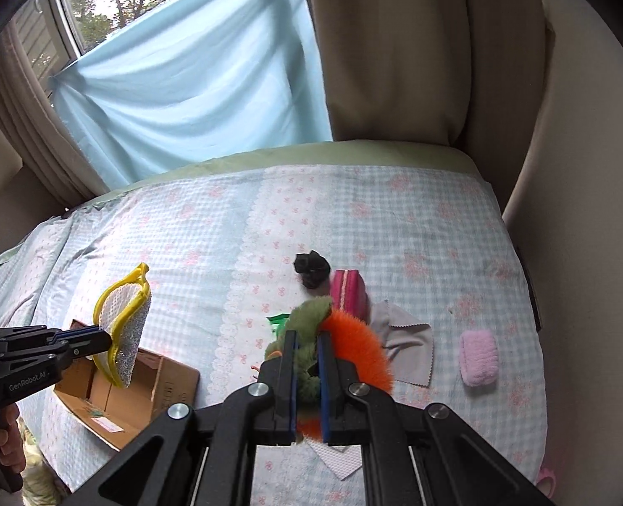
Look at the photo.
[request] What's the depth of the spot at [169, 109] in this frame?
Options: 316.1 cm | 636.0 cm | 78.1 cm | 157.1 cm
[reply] 78.1 cm
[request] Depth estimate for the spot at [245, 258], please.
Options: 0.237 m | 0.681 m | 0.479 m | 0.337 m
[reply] 0.479 m
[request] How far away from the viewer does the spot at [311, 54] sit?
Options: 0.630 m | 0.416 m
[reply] 0.630 m
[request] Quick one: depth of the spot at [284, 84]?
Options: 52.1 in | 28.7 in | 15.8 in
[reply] 28.7 in
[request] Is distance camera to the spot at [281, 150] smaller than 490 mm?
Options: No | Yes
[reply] No
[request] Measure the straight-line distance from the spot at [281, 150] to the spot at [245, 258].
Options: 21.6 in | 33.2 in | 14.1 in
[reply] 14.1 in
